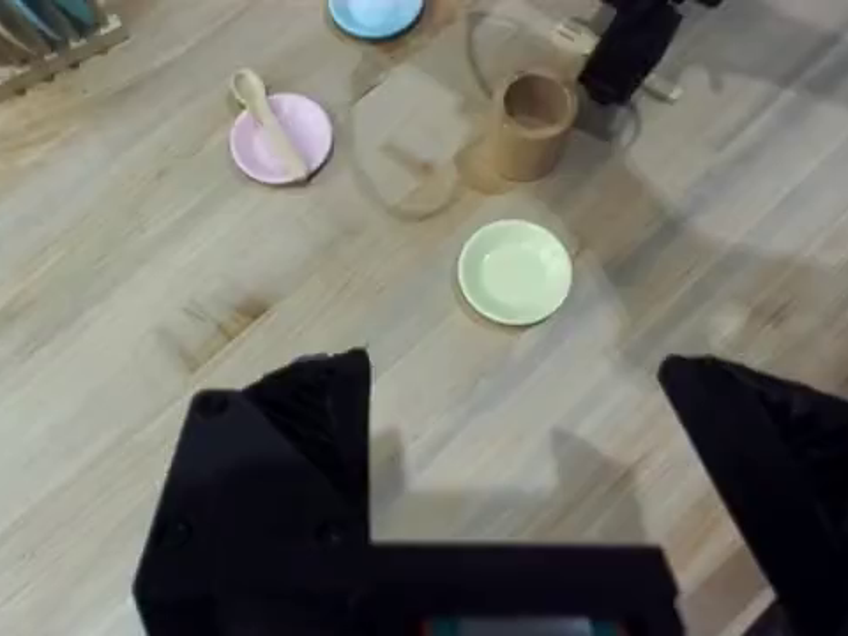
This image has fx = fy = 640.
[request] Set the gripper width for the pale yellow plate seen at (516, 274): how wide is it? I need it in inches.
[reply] approximately 3.2 in
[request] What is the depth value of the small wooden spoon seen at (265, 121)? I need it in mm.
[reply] approximately 503 mm
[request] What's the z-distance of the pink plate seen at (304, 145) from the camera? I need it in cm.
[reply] approximately 49.9 cm
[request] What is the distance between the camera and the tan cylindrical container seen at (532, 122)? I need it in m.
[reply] approximately 0.478 m
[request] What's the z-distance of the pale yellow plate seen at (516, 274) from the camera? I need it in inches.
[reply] approximately 18.1 in
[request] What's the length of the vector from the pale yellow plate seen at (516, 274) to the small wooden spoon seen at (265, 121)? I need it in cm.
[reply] approximately 22.8 cm
